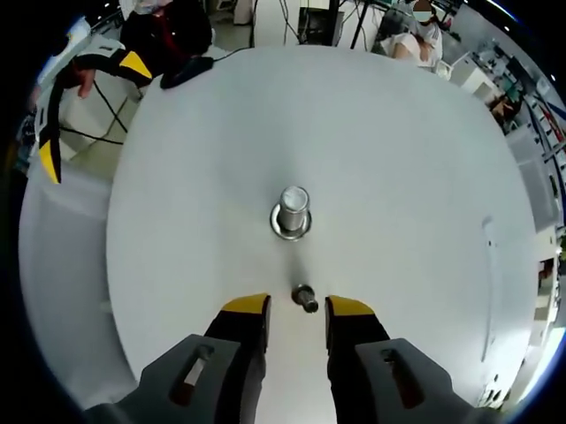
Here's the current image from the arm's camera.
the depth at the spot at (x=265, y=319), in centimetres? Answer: Depth: 8.0 cm.
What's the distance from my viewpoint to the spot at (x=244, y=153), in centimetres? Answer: Estimated at 20.0 cm.
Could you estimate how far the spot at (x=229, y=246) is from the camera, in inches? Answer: I'd say 6.8 in.
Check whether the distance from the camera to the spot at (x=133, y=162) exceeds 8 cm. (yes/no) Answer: yes
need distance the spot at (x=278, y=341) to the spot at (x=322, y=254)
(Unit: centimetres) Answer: My estimate is 9.6 cm.
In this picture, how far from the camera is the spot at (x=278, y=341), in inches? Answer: The camera is 5.9 in from the spot at (x=278, y=341).
